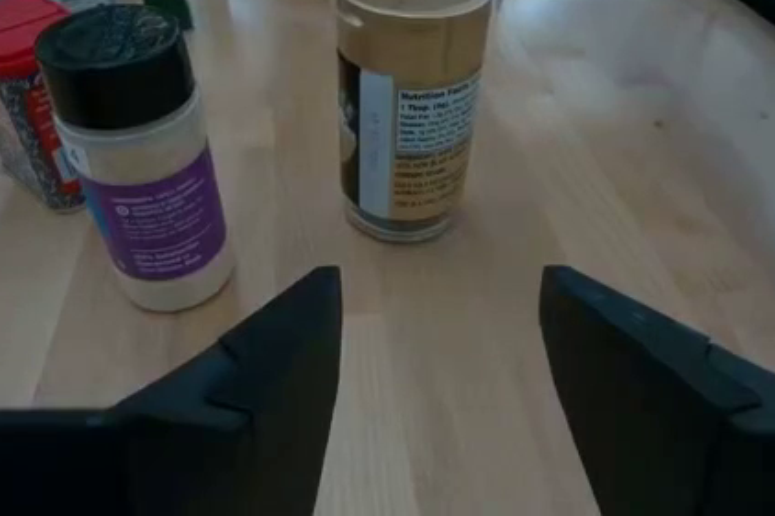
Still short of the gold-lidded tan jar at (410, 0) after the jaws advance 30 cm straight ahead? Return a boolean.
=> False
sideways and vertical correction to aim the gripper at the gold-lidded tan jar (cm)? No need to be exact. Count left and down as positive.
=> [+0, -4]
